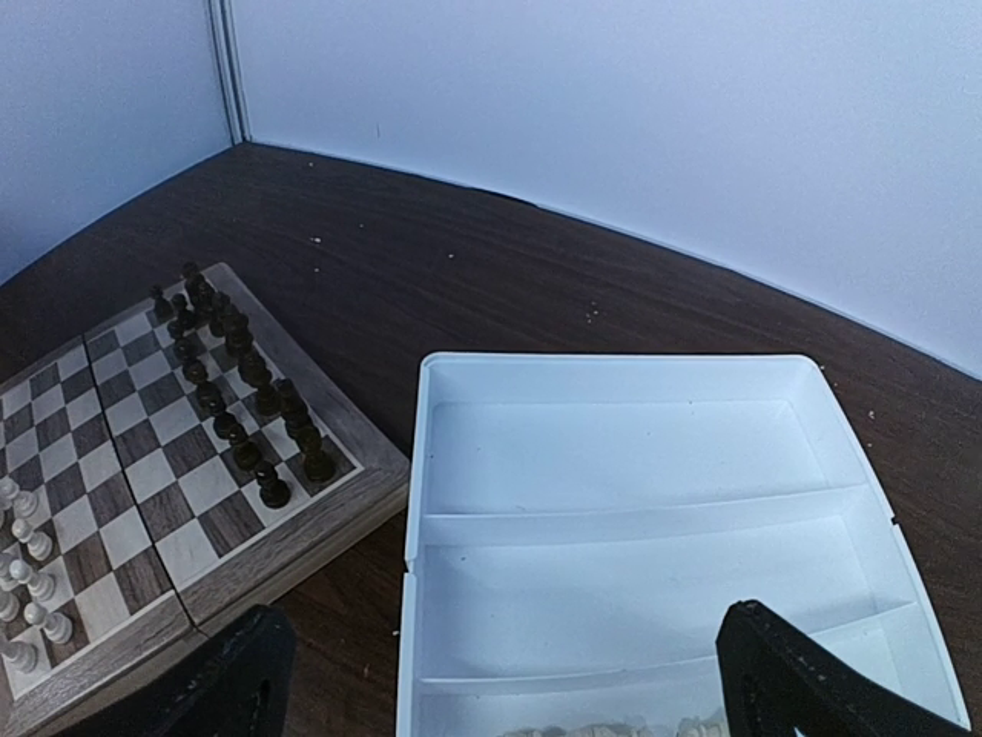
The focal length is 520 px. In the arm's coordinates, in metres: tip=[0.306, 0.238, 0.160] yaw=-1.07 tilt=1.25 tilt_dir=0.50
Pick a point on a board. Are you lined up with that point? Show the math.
Board: pixel (164, 533)
Spot straight below the gripper: (499, 734)
Offset right in the picture ≈ -0.177 m
Offset up in the picture ≈ 0.076 m
Picture right, in the arm's axes = (cos(yaw), sin(yaw)) = (cos(-1.07), sin(-1.07)) = (0.480, -0.877)
Picture up, in the arm's axes = (-sin(yaw), cos(yaw)) = (0.877, 0.480)
Move = offset right × picture right + offset up × picture up = -0.177 × (0.480, -0.877) + 0.076 × (0.877, 0.480) = (-0.018, 0.192) m
Goal = tip + move = (0.306, 0.238) + (-0.018, 0.192) = (0.288, 0.430) m
Distance to move = √((-0.018)² + 0.192²) = 0.193 m
Lined up (within 0.02 m)? 0.193 ≥ 0.02, so no
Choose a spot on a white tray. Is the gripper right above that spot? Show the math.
White tray: pixel (602, 499)
Spot straight below the gripper: (499, 734)
Offset right in the picture ≈ 0.059 m
Offset up in the picture ≈ 0.128 m
Picture right, in the arm's axes = (cos(yaw), sin(yaw)) = (cos(-1.07), sin(-1.07)) = (0.480, -0.877)
Picture up, in the arm's axes = (-sin(yaw), cos(yaw)) = (0.877, 0.480)
Move = offset right × picture right + offset up × picture up = 0.059 × (0.480, -0.877) + 0.128 × (0.877, 0.480) = (0.141, 0.010) m
Goal = tip + move = (0.306, 0.238) + (0.141, 0.010) = (0.447, 0.248) m
Distance to move = √(0.141² + 0.010²) = 0.141 m
Lined up (within 0.02 m)? 0.141 ≥ 0.02, so no
